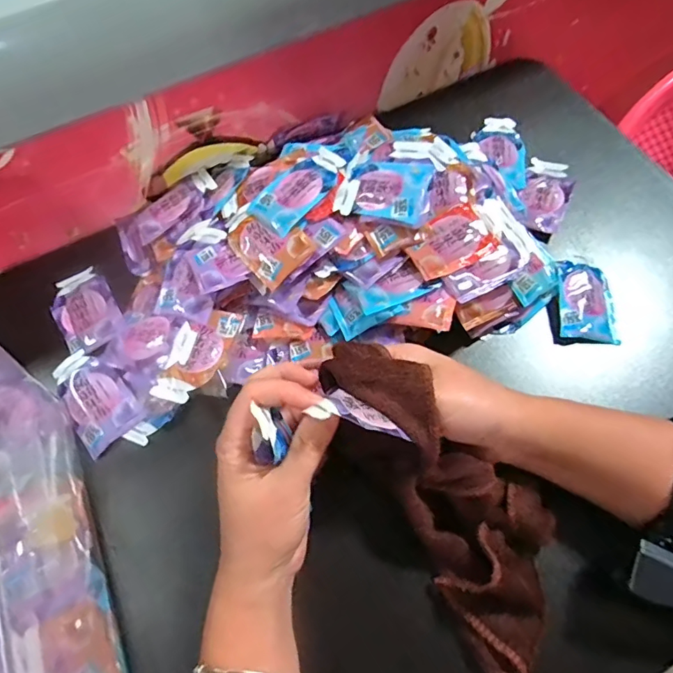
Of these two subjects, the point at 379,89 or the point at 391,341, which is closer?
the point at 391,341

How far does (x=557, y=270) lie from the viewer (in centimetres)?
38.1

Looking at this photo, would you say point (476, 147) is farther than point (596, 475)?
Yes

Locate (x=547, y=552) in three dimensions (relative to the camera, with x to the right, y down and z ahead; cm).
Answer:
(13.2, 13.4, 30.3)

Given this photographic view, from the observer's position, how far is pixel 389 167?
36.9cm

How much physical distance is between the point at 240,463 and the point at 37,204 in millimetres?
283

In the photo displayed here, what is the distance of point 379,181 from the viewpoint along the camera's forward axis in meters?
0.362

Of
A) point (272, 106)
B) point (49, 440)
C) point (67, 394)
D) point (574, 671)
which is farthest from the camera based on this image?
point (272, 106)

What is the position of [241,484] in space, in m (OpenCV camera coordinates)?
(-0.052, 0.081, 0.269)

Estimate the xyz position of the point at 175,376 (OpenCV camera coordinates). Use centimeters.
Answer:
(-11.4, 2.8, 34.7)

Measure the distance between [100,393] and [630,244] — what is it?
438mm

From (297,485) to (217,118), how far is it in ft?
0.985

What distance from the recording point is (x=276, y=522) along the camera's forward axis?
26.4cm

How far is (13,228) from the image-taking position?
39.7cm

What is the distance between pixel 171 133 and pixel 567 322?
342 millimetres

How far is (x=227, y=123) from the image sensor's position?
0.407 metres

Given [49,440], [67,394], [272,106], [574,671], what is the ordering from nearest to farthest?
[574,671]
[49,440]
[67,394]
[272,106]

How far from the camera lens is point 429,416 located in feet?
0.898

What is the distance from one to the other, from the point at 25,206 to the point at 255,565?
0.330 m

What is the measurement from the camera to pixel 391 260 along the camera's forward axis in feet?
1.170

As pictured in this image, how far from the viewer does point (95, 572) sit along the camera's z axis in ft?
0.997

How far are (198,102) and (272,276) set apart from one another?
0.501 ft

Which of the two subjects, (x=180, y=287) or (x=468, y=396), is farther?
(x=180, y=287)
